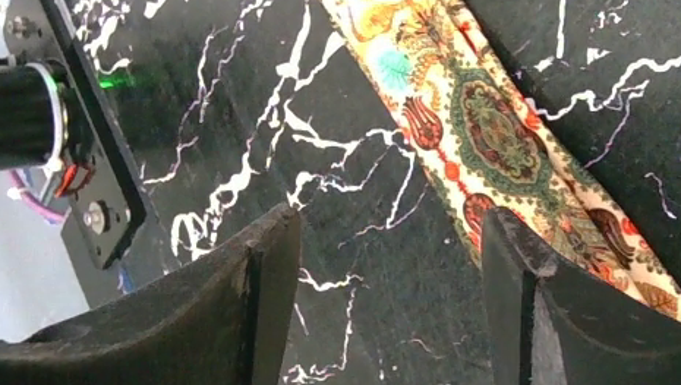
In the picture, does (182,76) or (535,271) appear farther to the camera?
(182,76)

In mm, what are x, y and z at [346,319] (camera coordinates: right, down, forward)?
(3, 49, 253)

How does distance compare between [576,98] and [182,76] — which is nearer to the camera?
[576,98]

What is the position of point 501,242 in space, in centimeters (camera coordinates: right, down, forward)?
(2.9, 0.9, 11.4)

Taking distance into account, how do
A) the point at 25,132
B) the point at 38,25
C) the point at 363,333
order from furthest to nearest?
1. the point at 38,25
2. the point at 25,132
3. the point at 363,333

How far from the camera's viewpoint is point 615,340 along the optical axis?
0.066 meters

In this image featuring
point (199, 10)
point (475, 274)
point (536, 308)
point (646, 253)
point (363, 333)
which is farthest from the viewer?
point (199, 10)

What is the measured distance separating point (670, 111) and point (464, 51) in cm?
6.1

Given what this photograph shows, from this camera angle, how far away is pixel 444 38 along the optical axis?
0.609 feet

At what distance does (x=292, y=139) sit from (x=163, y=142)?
10.5cm

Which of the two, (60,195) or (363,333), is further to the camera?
(60,195)

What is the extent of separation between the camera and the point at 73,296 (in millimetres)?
465

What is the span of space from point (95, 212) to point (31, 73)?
9.0cm

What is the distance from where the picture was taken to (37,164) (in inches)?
15.81

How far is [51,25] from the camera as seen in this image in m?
0.409

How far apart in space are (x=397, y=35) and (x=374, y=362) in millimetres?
124

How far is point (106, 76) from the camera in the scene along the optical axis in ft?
1.228

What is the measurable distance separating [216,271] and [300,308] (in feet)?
0.570

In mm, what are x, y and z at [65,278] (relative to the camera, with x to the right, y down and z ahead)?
(-189, 59, 473)

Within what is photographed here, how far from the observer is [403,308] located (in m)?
0.229

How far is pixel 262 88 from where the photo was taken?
269 millimetres

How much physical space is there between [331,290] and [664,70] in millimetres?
154

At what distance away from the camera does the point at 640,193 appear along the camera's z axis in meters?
0.157
